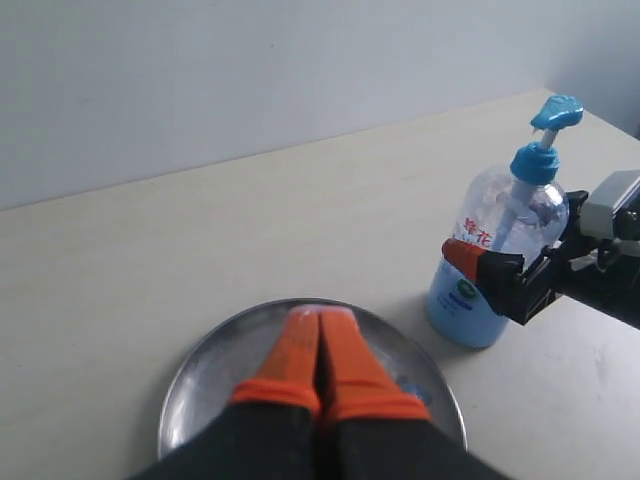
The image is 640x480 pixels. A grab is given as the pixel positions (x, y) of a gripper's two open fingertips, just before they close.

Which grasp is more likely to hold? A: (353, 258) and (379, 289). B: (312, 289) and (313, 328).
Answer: B

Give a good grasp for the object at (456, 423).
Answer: [[281, 289], [294, 336]]

